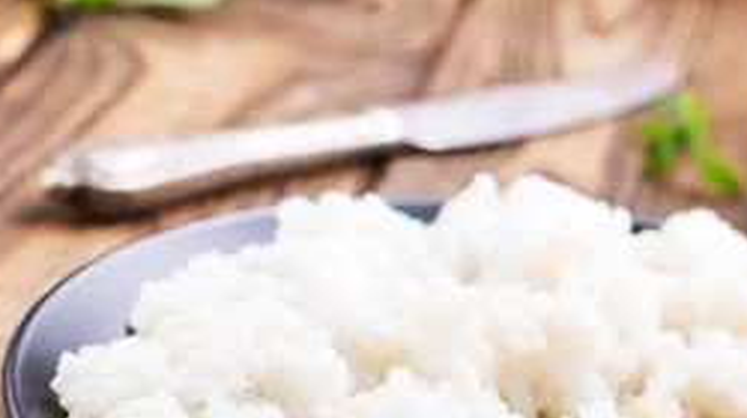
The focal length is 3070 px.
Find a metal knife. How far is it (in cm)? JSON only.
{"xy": [342, 141], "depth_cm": 90.0}
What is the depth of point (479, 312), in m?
0.722
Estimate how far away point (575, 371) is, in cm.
72.6
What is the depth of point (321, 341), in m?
0.701
